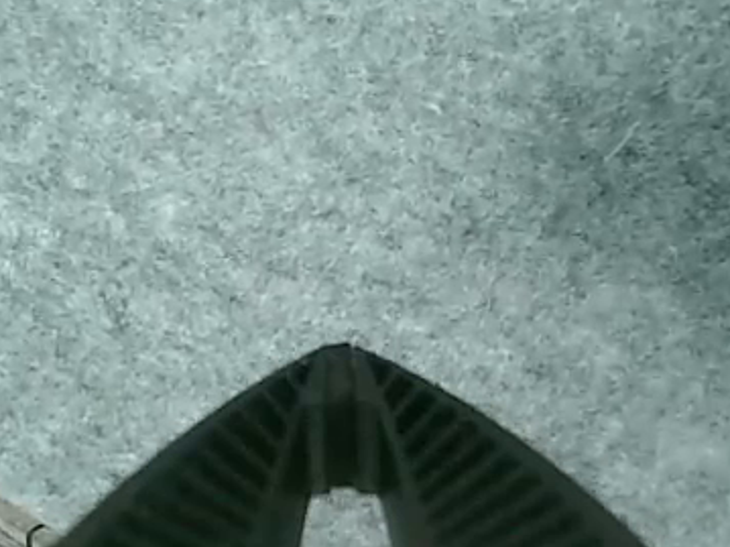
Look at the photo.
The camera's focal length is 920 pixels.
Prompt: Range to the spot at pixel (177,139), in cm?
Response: 18.6 centimetres

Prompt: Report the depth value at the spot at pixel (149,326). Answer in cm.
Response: 20.1 centimetres

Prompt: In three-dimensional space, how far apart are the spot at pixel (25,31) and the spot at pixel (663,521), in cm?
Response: 16.7 centimetres

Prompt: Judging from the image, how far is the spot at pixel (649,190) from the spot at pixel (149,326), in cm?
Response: 10.8 centimetres

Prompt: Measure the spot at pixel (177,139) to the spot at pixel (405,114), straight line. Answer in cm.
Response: 4.7 centimetres

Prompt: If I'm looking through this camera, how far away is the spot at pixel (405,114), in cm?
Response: 17.9 centimetres

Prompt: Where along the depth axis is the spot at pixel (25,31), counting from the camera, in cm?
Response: 18.3 centimetres

